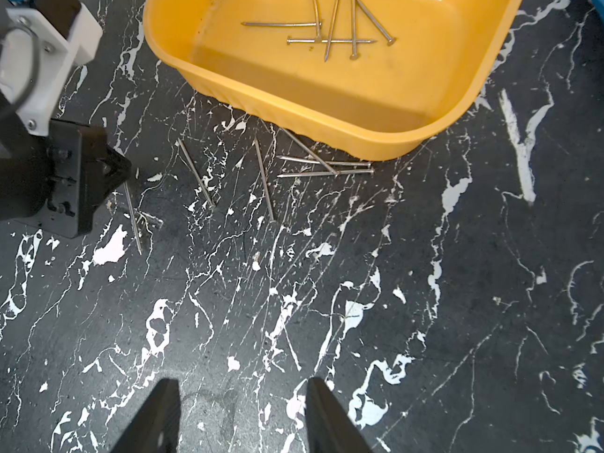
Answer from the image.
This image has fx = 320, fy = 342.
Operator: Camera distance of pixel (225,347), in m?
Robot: Measured from the camera, pixel (225,347) is 0.248 meters away.
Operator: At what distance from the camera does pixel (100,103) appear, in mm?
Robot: Pixel (100,103) has a depth from the camera of 294 millimeters.
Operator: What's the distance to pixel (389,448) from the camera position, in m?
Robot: From where the picture was taken, pixel (389,448) is about 0.231 meters away.
